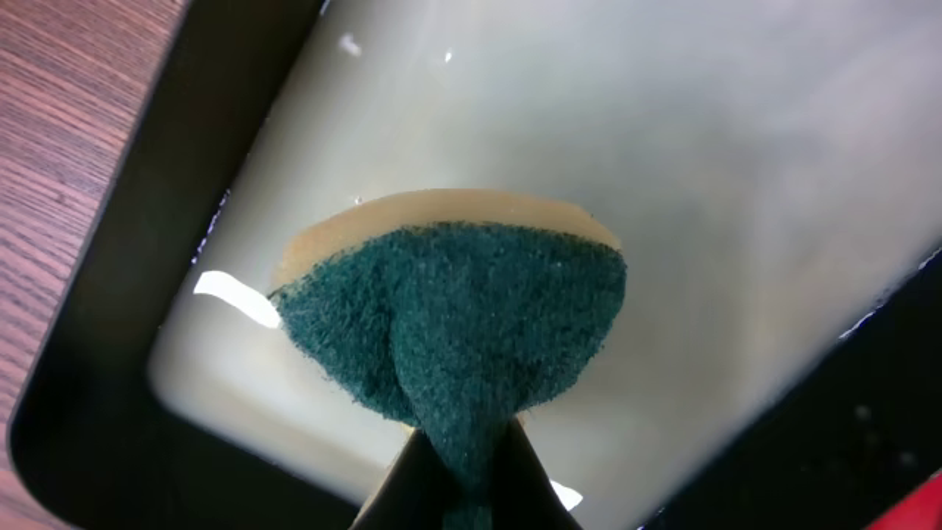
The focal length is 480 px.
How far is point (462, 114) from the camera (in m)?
0.123
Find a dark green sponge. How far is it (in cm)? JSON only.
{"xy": [452, 317], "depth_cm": 7.8}
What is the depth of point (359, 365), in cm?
8.2
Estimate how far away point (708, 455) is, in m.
0.158
